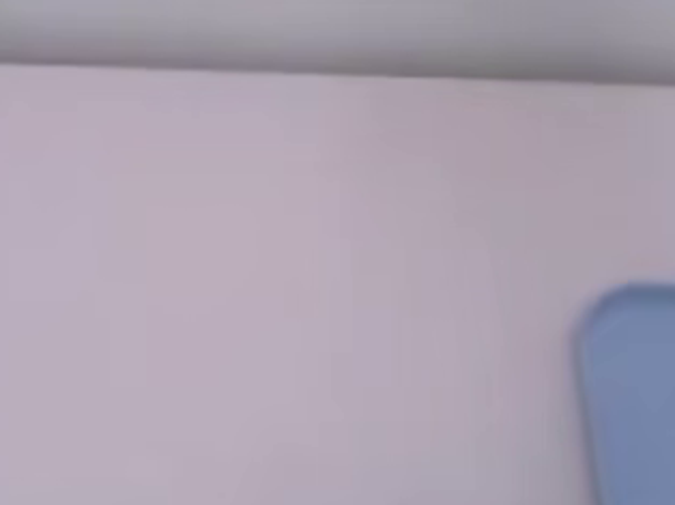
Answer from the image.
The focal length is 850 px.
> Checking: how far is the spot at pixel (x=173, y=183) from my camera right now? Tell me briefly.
Close to 435 millimeters.
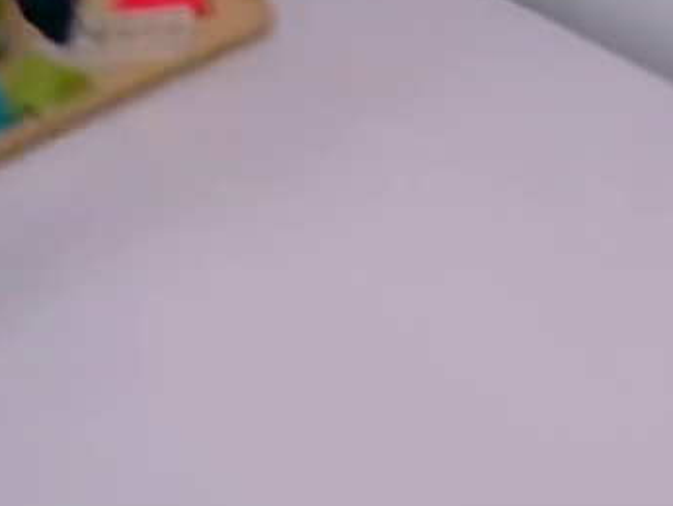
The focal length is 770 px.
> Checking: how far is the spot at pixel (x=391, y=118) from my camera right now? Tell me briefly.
Close to 451 millimeters.
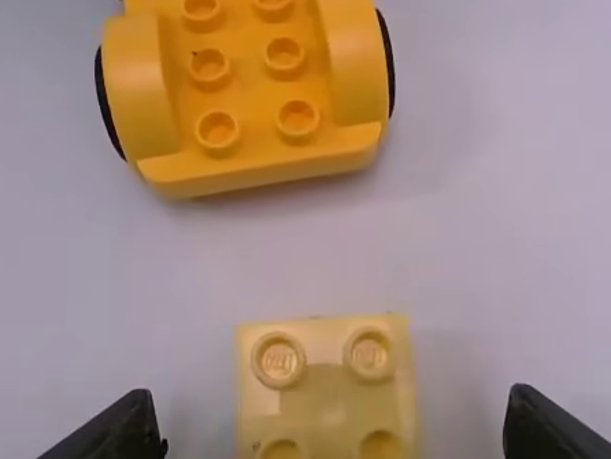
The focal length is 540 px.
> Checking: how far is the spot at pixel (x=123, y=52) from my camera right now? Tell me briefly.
Close to 101 millimeters.
